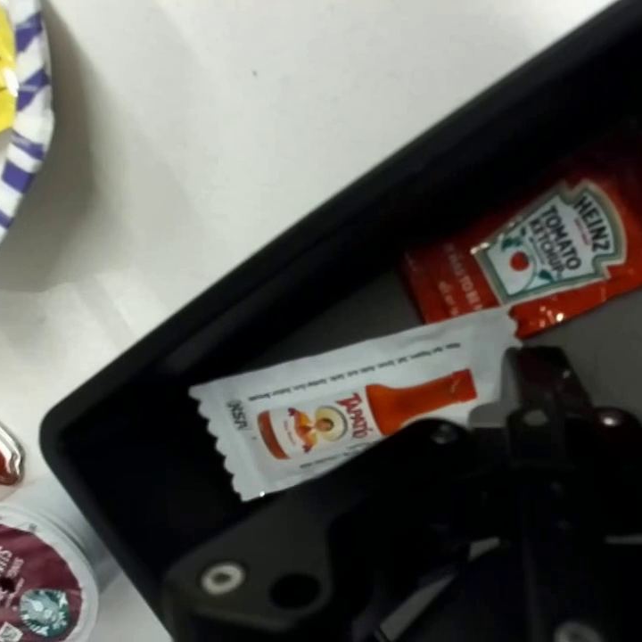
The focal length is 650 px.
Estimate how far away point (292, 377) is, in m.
0.176
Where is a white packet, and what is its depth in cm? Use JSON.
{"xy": [299, 413], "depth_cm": 17.8}
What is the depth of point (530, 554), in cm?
8.2
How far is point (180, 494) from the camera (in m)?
0.174
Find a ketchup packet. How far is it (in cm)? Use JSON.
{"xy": [600, 233], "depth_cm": 15.9}
